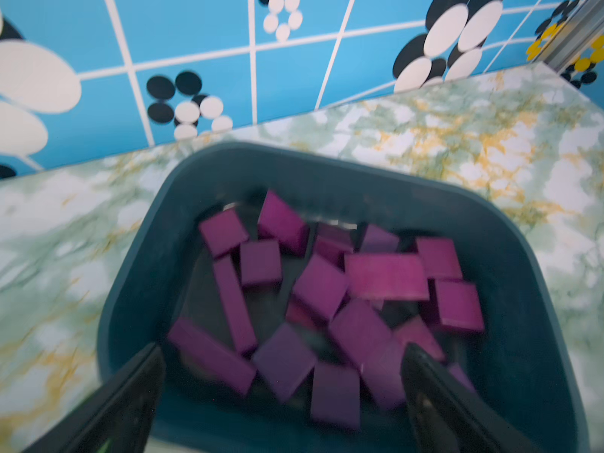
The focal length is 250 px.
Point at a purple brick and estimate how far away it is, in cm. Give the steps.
Location: (221, 362)
Endpoints: (171, 327), (251, 383)
Size in the image = sqrt((251 - 171)^2 + (383 - 327)^2) = 98 px
Actual size ≈ 5.9 cm
Distance from the camera = focal length * actual size / size in the image = 250 * 5.9 / 98 = 15.1 cm
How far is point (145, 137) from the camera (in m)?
0.268
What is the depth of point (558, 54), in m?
0.407
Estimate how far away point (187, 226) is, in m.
0.192
